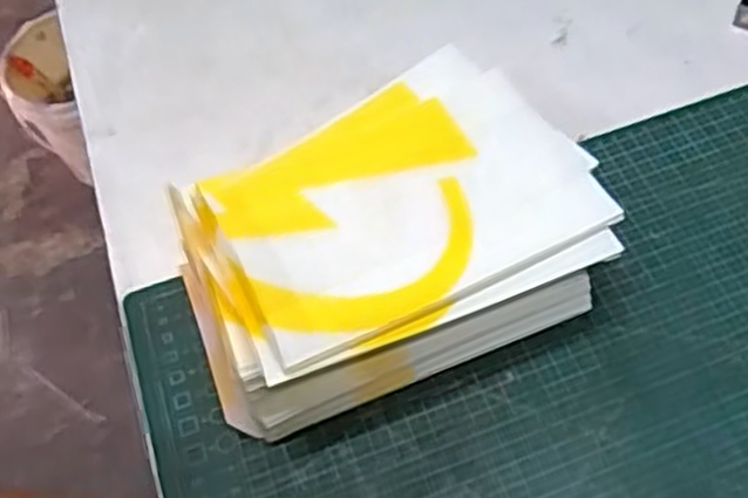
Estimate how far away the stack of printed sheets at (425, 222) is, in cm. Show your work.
Opposite edges: (195, 322), (592, 159)
True size ≈ 22.3 cm
Size in the image = sqrt((592 - 195)^2 + (322 - 159)^2) = 429 px
Focal length ≈ 870 px
Distance from the camera = focal length * true size / size in the image = 870 * 22.3 / 429 = 45.2 cm
